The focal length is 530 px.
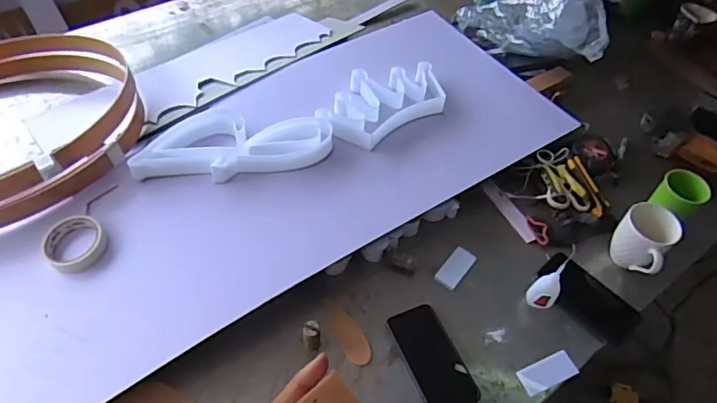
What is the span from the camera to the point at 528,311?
86.3cm

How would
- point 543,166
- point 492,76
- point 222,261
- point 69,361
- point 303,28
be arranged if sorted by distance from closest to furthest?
point 69,361, point 222,261, point 543,166, point 492,76, point 303,28

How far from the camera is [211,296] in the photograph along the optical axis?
883mm

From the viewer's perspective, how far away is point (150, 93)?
40.97 inches

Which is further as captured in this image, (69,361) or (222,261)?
(222,261)

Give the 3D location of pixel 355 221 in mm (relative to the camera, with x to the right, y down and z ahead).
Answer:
(-6, 35, 937)

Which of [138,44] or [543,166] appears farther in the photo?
[138,44]

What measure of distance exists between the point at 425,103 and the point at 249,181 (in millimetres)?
373

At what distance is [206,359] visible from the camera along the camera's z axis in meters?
0.763

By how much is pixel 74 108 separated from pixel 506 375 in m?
0.949

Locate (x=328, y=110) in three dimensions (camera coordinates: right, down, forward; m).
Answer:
(-0.058, -0.173, 1.002)

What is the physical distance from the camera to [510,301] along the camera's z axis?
878 mm

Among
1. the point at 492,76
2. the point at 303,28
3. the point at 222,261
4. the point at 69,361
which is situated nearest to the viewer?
the point at 69,361

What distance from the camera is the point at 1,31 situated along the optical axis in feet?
5.420

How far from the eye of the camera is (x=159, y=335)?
83.4cm

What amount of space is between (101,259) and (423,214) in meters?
0.530

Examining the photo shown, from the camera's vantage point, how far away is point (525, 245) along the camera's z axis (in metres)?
0.929

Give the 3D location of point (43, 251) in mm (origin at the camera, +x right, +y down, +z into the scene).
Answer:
(-482, 76, 806)

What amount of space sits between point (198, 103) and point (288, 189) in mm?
270

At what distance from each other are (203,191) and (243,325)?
258 millimetres

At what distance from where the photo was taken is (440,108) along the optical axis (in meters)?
1.032

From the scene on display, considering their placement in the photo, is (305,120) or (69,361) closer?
(69,361)

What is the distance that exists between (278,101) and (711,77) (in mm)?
971
